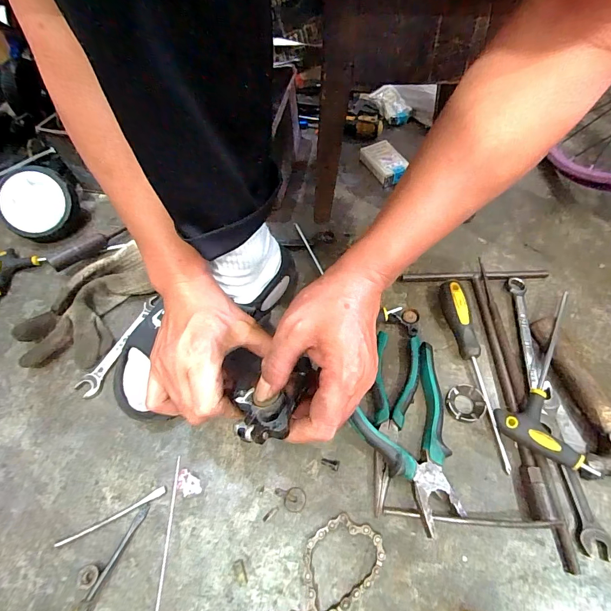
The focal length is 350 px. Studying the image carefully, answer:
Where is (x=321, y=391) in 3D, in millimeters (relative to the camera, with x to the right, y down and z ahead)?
(11, 61, 248)

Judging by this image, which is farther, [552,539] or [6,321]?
[6,321]

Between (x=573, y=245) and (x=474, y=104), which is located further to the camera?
(x=573, y=245)

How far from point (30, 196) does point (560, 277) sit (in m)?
0.777

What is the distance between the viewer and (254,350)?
1.076 ft

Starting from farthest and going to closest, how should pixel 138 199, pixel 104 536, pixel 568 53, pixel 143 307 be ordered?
pixel 143 307 > pixel 104 536 > pixel 138 199 > pixel 568 53

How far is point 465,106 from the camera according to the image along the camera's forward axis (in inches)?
10.00

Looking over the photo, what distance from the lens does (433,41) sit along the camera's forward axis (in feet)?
1.136

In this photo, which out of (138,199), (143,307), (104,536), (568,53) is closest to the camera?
(568,53)

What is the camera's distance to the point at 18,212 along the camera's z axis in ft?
1.736

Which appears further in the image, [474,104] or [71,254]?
[71,254]

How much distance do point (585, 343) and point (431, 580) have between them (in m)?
0.325

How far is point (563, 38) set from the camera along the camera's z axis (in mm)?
218

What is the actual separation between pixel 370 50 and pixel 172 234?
0.269m

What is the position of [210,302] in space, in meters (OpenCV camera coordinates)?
(-0.086, -0.002, 0.319)

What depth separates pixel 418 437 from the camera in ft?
1.244

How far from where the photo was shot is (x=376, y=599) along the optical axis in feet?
1.011

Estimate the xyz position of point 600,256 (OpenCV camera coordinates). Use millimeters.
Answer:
(422, -69, 497)

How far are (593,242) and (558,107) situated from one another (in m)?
0.380

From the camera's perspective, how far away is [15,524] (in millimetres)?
353

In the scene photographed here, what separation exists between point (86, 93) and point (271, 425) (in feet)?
0.956

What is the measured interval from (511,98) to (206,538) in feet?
1.465

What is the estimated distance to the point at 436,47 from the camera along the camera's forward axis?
34.9 cm
